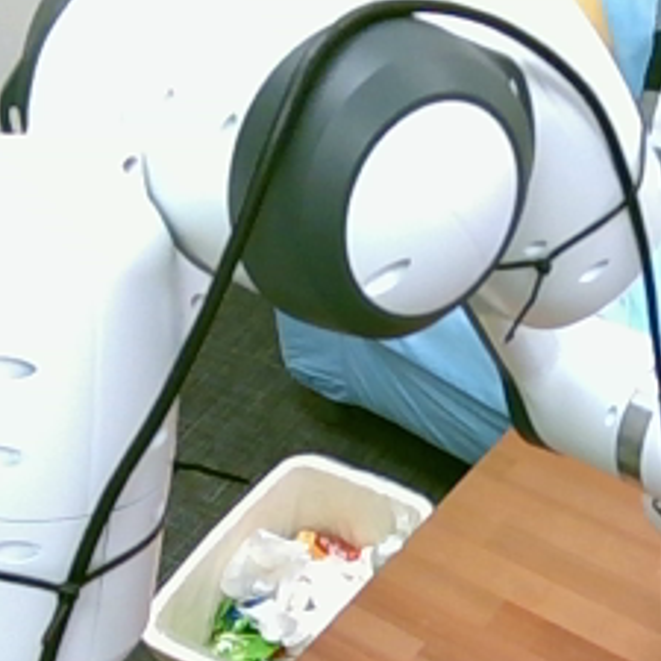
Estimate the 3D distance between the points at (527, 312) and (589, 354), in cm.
19.8
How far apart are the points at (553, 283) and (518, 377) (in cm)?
22.2
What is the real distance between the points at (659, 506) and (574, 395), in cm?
22.9
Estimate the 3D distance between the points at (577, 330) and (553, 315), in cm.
20.7
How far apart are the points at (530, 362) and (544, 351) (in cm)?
1.3
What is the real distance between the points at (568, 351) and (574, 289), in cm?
22.0
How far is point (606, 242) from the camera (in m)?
0.519
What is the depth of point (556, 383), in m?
0.755
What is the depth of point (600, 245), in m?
0.518
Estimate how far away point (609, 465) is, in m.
0.754
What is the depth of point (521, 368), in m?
0.739
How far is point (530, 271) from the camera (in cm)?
52.2
